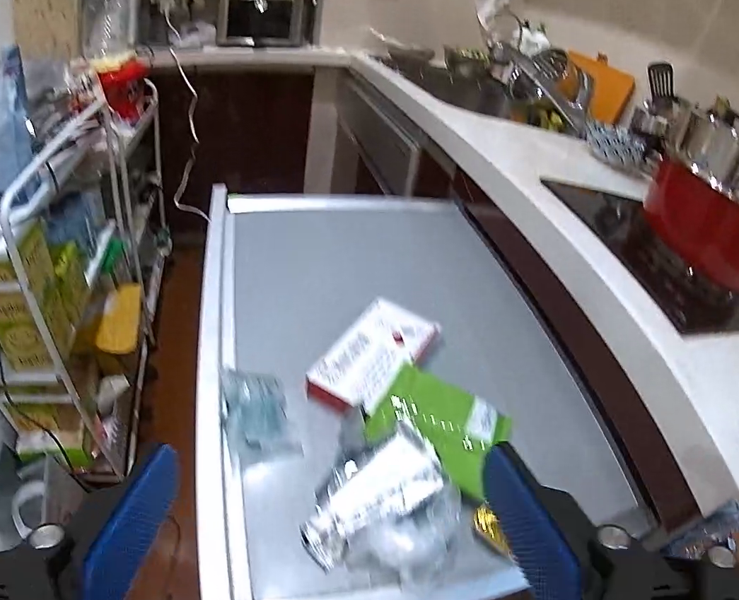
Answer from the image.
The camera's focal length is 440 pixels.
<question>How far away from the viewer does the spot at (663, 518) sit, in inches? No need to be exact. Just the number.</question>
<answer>11</answer>
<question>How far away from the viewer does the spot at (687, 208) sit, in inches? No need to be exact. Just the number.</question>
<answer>16</answer>
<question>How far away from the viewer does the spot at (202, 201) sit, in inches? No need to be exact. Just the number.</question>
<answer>60</answer>
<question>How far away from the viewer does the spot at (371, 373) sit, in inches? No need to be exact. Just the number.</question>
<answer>15</answer>
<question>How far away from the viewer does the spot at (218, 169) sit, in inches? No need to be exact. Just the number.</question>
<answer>58</answer>
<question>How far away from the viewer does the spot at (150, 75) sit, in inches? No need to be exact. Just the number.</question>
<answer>44</answer>
